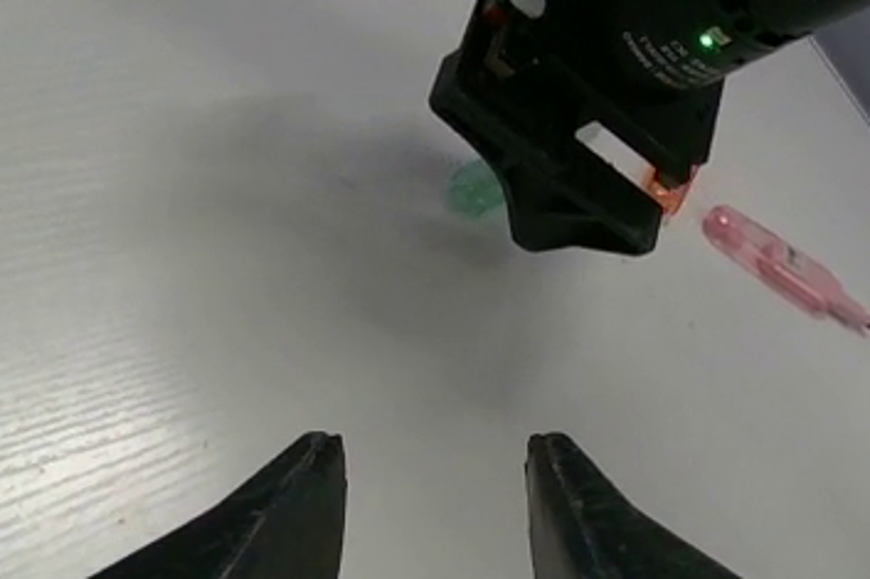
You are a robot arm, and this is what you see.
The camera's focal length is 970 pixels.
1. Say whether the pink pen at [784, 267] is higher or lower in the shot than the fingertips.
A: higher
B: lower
A
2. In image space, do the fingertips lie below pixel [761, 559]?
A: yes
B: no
B
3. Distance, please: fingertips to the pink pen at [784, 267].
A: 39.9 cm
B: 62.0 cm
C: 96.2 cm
A
